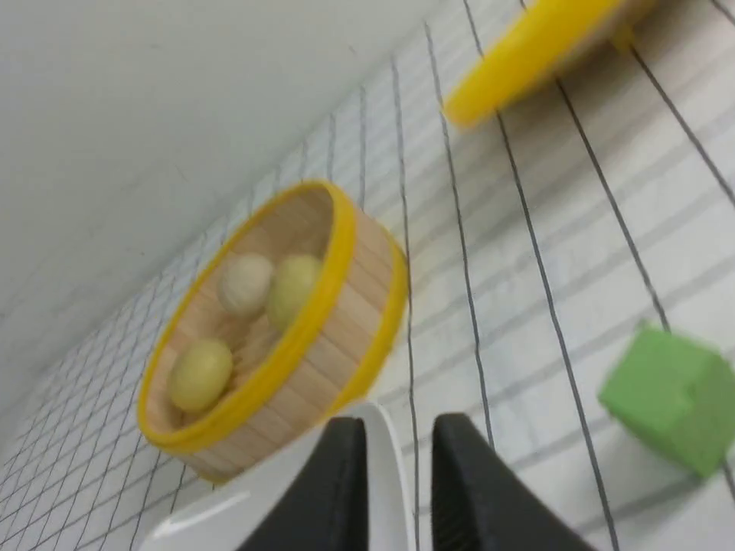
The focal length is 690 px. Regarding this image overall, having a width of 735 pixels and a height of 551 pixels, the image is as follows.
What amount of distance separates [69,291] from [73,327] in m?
0.071

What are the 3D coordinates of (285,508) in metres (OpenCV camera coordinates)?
(-0.010, 0.029, 0.086)

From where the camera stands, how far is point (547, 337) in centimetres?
36.2

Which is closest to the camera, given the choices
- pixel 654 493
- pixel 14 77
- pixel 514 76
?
pixel 654 493

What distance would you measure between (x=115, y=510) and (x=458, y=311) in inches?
14.49

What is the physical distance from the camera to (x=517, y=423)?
1.118 ft

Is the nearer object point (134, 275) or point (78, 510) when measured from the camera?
point (78, 510)

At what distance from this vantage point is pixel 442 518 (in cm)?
10.2

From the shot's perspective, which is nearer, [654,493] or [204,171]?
[654,493]

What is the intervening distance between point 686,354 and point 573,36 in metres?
0.179

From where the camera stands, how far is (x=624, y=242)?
36.2 centimetres

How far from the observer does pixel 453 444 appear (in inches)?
4.00

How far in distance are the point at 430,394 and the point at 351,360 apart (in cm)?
6.2

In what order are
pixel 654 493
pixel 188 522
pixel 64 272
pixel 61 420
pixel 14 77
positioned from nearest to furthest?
pixel 654 493
pixel 188 522
pixel 14 77
pixel 61 420
pixel 64 272

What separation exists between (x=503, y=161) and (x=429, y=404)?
0.637ft

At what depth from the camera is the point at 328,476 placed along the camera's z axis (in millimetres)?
93

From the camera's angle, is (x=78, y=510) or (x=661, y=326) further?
(x=78, y=510)

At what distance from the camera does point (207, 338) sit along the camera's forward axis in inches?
21.37

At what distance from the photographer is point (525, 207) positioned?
0.444m

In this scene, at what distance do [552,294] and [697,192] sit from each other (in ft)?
0.285

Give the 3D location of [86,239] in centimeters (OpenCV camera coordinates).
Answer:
(-37.9, -4.9, 94.3)

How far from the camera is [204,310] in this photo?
591 millimetres

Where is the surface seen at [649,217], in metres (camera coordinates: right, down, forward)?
(0.145, -0.030, 0.359)
